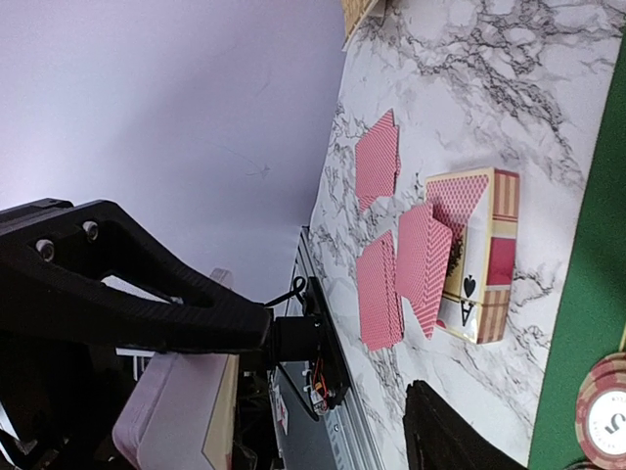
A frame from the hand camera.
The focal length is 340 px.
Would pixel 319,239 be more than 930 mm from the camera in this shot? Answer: No
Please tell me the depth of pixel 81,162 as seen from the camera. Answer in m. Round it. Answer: I'd say 0.46 m.
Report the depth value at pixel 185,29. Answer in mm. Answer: Looks like 391 mm.
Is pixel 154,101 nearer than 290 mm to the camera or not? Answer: No
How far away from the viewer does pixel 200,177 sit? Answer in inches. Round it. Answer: Its depth is about 21 in.
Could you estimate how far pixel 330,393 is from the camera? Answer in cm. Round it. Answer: 38 cm, roughly.
